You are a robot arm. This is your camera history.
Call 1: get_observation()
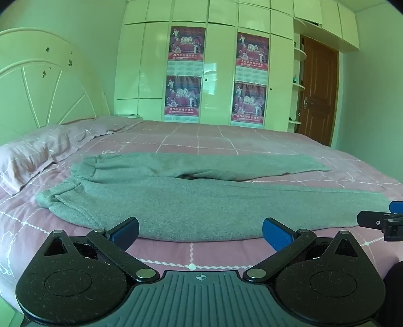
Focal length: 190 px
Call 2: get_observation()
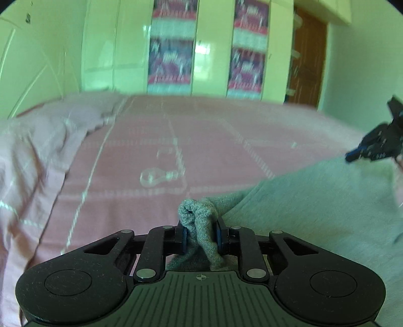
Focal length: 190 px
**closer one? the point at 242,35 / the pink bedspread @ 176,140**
pink bedspread @ 176,140

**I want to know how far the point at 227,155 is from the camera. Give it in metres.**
0.3

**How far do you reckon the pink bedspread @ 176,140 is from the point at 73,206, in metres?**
0.2

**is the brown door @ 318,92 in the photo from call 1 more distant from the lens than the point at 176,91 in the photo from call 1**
Yes

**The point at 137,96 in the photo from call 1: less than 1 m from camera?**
No

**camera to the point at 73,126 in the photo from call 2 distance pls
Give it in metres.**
0.3

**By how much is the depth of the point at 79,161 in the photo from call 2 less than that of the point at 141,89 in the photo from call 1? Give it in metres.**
1.6

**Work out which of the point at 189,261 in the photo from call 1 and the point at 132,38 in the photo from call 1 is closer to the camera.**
point at 189,261 in the photo from call 1

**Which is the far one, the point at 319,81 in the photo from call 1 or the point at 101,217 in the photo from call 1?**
point at 319,81 in the photo from call 1

